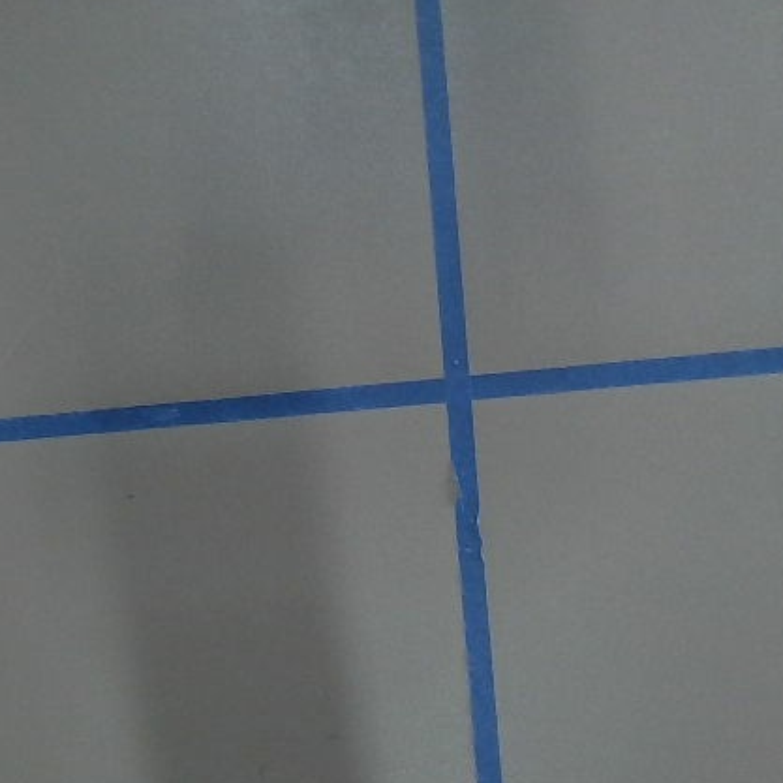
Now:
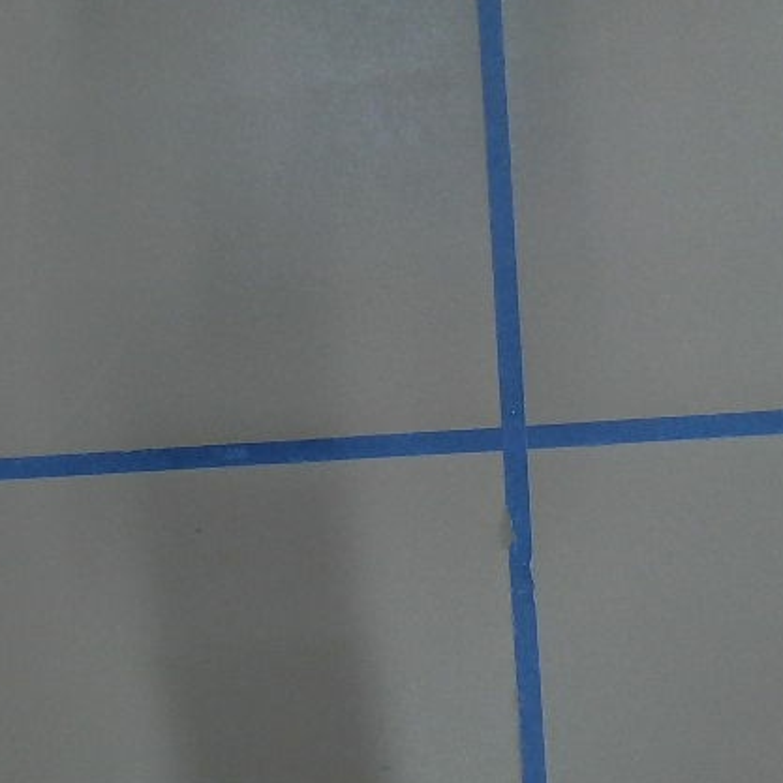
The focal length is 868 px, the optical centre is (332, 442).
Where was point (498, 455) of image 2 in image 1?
[441, 407]
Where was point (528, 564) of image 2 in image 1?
[475, 520]
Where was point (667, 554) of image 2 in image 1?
[619, 506]
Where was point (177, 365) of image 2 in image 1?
[103, 322]
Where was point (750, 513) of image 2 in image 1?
[705, 461]
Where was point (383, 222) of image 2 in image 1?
[315, 164]
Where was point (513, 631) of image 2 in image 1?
[461, 591]
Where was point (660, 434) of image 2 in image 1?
[609, 381]
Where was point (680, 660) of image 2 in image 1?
[635, 615]
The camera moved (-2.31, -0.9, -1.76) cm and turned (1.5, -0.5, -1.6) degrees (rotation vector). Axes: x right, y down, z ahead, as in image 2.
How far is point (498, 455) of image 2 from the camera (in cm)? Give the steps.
Same point in image 1: (441, 407)
Lens distortion: small
With the camera's turn undone = (441, 407) rotated by (-1.5, 0.5, 1.6) degrees = (449, 433)
Disparity in x = 449 − 498 = -49 px
Pixels from centre = 449 − 332 = 117 px
Depth = (focal length × move right − pixels from centre × move ahead) ÷ disparity = (868 × (-2.31) − 117 × (-1.76)) ÷ (-49) = (-2005.08 − (-205.92)) ÷ (-49) = -1799.16 ÷ (-49) = 36.7 cm
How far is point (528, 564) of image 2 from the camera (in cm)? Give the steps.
Same point in image 1: (475, 520)
Lens distortion: small
With the camera's turn undone = (475, 520) rotated by (-1.5, 0.5, 1.6) degrees = (481, 547)
Disparity in x = 481 − 528 = -47 px
Pixels from centre = 481 − 332 = 149 px
Depth = (focal length × move right − pixels from centre × move ahead) ÷ disparity = (868 × (-2.31) − 149 × (-1.76)) ÷ (-47) = (-2005.08 − (-262.24)) ÷ (-47) = -1742.84 ÷ (-47) = 37.1 cm
